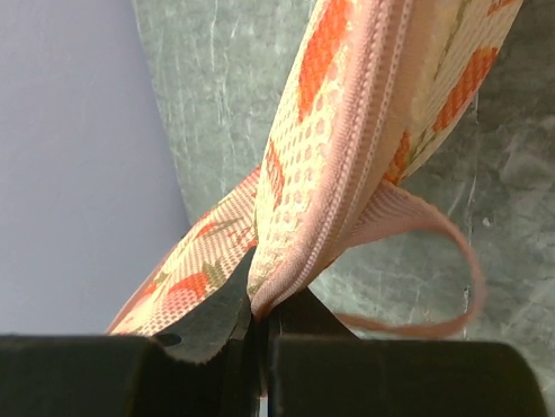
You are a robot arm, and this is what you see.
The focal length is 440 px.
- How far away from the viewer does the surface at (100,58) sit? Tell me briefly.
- It's roughly 23.6 inches from the lens.
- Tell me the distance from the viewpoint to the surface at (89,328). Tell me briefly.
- 28.4 inches, roughly.
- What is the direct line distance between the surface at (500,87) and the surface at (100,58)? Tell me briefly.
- They're about 22.2 inches apart.
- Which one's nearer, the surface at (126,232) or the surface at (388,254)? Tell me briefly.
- The surface at (388,254), it seems.
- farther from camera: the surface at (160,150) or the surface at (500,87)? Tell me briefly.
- The surface at (160,150), by depth.
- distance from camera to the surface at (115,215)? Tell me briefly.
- That's 26.9 inches.
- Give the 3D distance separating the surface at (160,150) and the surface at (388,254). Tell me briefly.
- That's roughly 19.5 inches.
